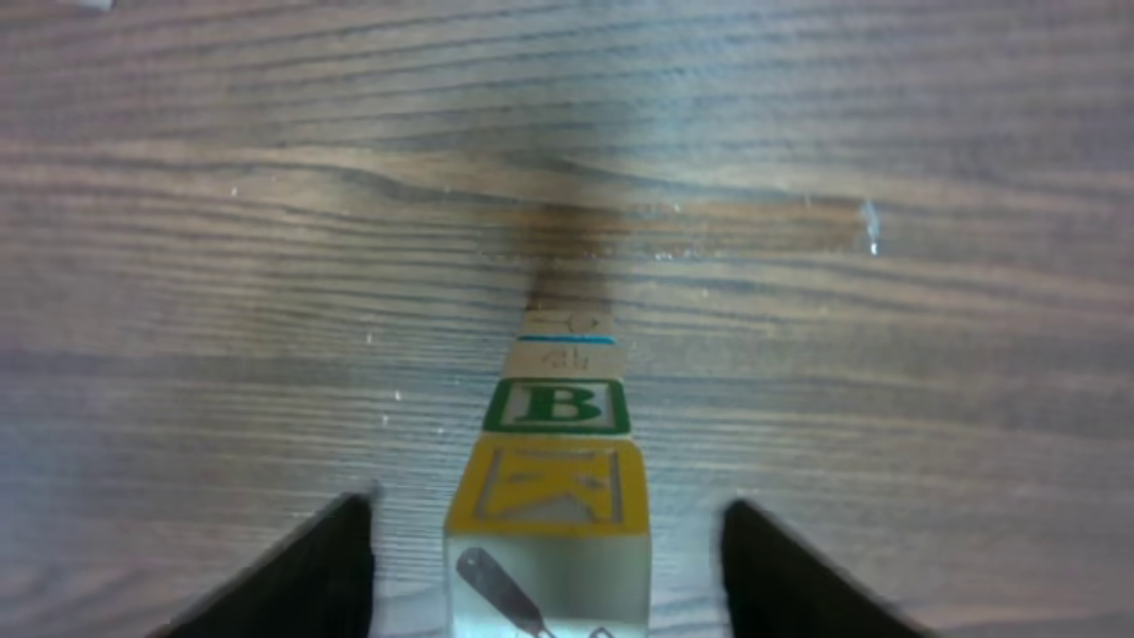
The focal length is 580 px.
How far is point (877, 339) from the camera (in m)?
0.20
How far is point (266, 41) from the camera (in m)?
0.18
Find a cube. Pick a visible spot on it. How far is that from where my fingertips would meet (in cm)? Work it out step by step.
Where the fingertips would meet: at (560, 527), depth: about 9.5 cm
Cube: at (550, 513), depth: about 8.3 cm
Ahead = object depth - fingertip depth = 8.3 - 9.5 = -1.2 cm
Right of the fingertips: about -0.1 cm
Down from the fingertips: about -0.6 cm
Total distance = sqrt(ahead^2 + right^2 + down^2) = sqrt((-1.2)^2 + (-0.1)^2 + (-0.6)^2) = 1.3 cm
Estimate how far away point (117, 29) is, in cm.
17.8
